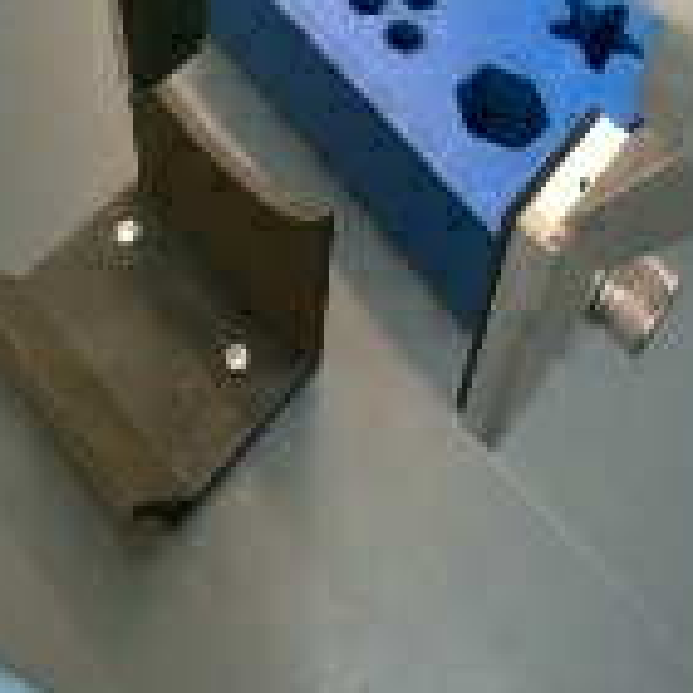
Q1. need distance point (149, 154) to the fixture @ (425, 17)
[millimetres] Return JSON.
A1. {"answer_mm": 143}

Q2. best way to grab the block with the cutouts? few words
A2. grip its flat sides, squarely

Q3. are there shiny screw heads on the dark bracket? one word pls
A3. yes

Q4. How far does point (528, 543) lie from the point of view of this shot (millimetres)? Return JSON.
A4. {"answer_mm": 315}

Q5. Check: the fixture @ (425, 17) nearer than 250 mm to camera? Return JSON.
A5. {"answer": false}

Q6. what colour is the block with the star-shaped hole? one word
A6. blue

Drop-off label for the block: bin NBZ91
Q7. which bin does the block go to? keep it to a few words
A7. bin NBZ91

